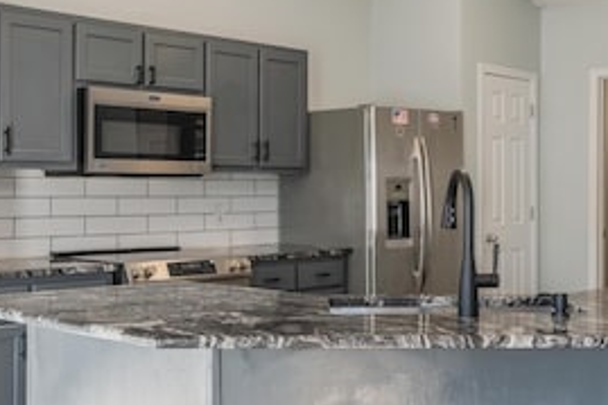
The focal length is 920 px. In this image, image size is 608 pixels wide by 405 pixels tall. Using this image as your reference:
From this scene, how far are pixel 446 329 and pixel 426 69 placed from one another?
395 cm

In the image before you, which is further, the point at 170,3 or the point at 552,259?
the point at 552,259

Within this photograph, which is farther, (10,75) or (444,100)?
(444,100)

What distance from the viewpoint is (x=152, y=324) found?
2.33 meters

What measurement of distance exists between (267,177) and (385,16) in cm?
141

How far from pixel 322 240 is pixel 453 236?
812 mm

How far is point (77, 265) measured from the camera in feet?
13.7

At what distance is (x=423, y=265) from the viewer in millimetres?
5438

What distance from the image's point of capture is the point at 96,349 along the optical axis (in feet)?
8.92

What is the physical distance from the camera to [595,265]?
250 inches

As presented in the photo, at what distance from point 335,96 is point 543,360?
380cm

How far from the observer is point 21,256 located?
15.0 ft

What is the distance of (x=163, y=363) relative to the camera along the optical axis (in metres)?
2.51

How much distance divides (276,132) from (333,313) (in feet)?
9.62

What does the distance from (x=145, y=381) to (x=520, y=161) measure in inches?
175

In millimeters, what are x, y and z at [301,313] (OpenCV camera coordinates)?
(-4, 304, 2543)

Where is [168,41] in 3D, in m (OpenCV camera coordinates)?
(-0.69, -0.83, 4.79)

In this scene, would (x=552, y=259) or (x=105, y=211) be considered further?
(x=552, y=259)

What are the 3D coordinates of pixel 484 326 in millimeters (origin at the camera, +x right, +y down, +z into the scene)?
(447, 306, 2260)

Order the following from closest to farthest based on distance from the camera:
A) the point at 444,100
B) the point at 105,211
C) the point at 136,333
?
the point at 136,333 → the point at 105,211 → the point at 444,100

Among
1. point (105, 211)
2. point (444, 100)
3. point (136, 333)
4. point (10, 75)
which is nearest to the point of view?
point (136, 333)

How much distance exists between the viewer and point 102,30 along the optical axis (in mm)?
4506

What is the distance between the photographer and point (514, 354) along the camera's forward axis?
7.80ft
